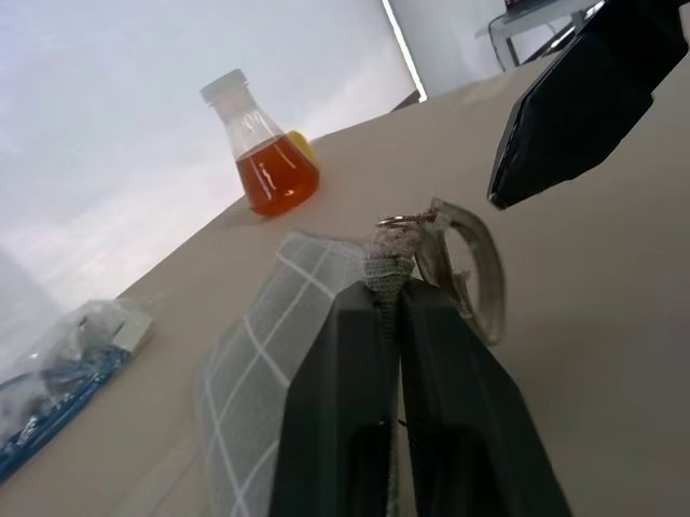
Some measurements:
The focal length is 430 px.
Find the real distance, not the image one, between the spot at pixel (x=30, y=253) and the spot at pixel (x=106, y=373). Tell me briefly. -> Just about 17.6 inches.
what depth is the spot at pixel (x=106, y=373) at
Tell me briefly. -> Somewhere near 15.3 inches.
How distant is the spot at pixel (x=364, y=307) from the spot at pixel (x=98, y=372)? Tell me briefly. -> I'd say 15.7 inches.
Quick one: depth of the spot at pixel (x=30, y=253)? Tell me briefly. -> Maybe 27.4 inches.
